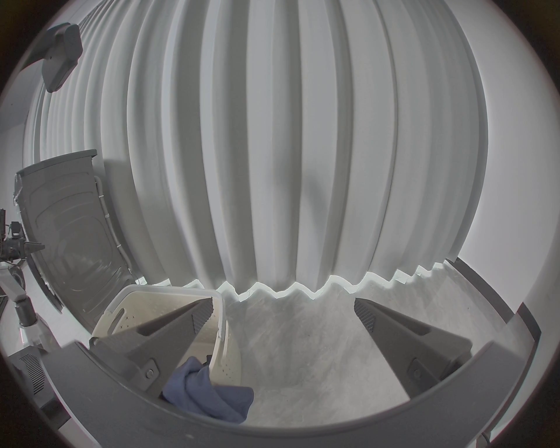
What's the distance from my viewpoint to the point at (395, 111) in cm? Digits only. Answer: 41.8
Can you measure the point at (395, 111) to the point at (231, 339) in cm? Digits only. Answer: 98.8
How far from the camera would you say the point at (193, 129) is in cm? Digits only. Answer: 48.3
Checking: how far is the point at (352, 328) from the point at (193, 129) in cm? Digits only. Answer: 106.4
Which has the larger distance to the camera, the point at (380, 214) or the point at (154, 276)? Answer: point at (154, 276)
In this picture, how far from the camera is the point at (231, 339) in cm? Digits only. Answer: 37.7
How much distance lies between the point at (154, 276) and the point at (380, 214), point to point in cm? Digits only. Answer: 125.6
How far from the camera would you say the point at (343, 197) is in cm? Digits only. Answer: 62.0
